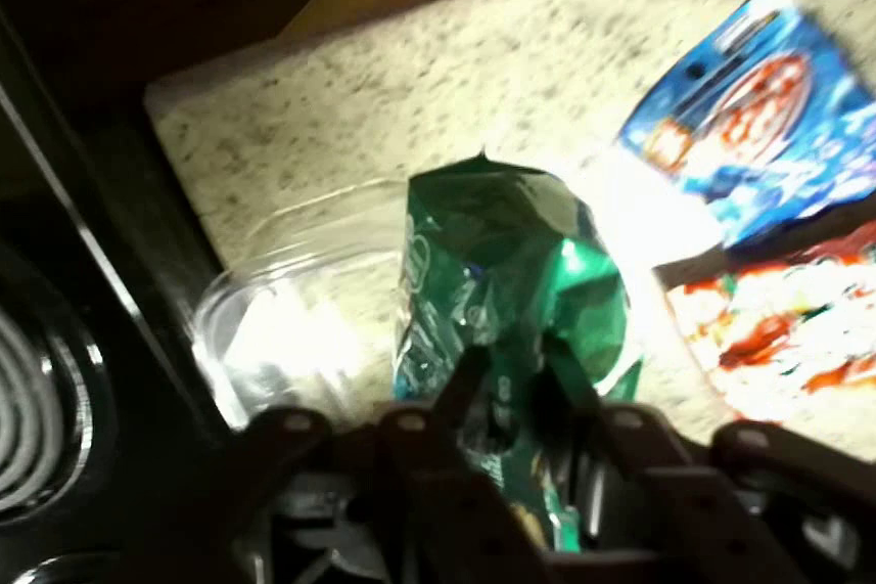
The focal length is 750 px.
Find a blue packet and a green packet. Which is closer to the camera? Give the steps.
Blue packet: pixel (762, 125), depth: about 30.8 cm
Green packet: pixel (511, 278), depth: about 15.7 cm
Depths: 15.7 < 30.8
Closer: green packet
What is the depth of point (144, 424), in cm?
38.6
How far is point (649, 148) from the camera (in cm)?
33.0
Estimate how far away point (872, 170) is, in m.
0.320
